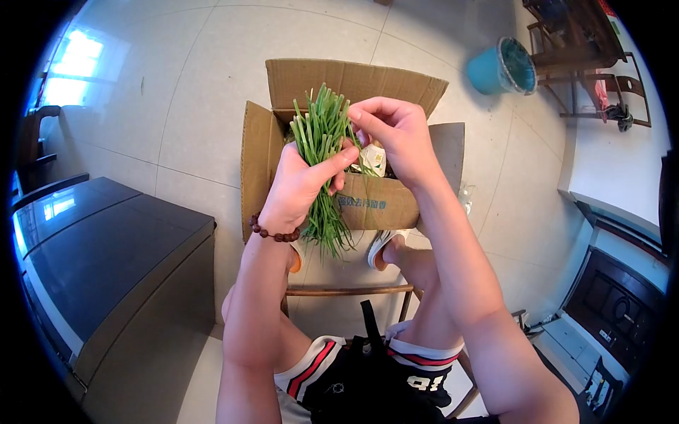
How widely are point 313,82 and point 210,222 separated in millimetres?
653

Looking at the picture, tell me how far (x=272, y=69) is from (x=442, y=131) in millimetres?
375

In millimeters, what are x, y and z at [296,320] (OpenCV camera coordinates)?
(-237, 549, 937)

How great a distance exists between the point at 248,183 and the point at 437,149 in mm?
404

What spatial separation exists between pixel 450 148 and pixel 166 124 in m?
1.033

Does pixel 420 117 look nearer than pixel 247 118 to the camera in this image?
Yes

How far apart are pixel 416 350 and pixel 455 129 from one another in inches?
18.72

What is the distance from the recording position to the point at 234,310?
0.245 m

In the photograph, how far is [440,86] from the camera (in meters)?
0.373

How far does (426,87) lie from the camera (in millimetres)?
379

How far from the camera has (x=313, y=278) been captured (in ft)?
2.974

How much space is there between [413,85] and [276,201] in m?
0.351

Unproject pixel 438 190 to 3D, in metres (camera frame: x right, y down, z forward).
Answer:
(0.109, -0.019, 0.236)

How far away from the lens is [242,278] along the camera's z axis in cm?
24.7

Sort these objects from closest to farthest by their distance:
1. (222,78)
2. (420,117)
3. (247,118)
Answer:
(420,117), (247,118), (222,78)

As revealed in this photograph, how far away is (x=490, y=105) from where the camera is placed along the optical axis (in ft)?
2.612

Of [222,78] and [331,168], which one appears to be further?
[222,78]

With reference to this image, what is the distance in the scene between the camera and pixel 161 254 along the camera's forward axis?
67.7 centimetres

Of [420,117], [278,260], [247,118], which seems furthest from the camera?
[247,118]

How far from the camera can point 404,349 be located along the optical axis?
40.4cm

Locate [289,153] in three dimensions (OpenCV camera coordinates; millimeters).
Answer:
(-64, -63, 241)

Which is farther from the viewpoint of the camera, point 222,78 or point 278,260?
point 222,78

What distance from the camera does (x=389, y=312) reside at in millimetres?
1026
